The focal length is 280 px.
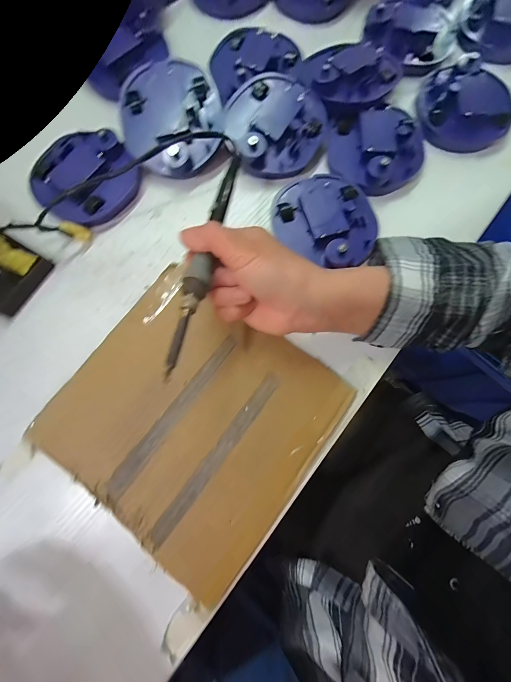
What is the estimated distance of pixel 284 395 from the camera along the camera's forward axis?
264mm

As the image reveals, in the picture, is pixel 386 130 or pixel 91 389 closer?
pixel 91 389

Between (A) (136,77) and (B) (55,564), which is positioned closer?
(B) (55,564)

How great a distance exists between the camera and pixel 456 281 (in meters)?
0.222

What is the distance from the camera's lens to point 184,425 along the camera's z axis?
259 millimetres

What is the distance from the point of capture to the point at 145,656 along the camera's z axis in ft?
0.746

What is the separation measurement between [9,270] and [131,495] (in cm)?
25.4

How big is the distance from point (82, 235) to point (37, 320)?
0.100 m

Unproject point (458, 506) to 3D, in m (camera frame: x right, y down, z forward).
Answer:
(0.151, 0.123, 0.210)

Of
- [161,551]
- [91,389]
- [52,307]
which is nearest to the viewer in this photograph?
[161,551]

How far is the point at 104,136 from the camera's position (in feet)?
0.989

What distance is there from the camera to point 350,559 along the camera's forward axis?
0.309 m

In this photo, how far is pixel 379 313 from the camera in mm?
224

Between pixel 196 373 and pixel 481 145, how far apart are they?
409 millimetres

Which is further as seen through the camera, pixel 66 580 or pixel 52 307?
pixel 52 307

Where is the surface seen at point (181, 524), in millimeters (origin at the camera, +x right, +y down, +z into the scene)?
(-63, 157, 243)

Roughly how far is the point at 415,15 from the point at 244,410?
506 millimetres

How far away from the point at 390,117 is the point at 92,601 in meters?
0.549

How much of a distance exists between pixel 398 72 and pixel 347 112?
0.254 feet

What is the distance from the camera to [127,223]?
313mm

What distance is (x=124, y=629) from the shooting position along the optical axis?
0.234 meters

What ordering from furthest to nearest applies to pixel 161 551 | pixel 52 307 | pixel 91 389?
pixel 52 307 > pixel 91 389 > pixel 161 551

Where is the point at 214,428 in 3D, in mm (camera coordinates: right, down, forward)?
(-37, 80, 260)
